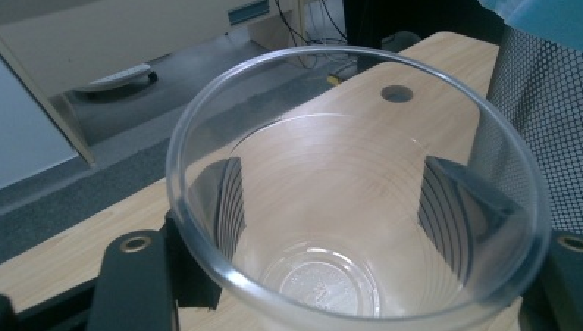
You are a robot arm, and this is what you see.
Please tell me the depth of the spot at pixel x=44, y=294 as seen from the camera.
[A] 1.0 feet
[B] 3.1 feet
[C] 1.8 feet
A
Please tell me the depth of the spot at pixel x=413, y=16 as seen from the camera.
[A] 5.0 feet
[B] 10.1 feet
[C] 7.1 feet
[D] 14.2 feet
A
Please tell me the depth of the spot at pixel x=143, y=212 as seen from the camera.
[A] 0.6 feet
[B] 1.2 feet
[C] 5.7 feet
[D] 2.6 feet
B
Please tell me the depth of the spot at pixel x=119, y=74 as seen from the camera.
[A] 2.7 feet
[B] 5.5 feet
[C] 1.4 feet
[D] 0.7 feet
B
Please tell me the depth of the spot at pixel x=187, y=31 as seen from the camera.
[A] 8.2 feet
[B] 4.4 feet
B
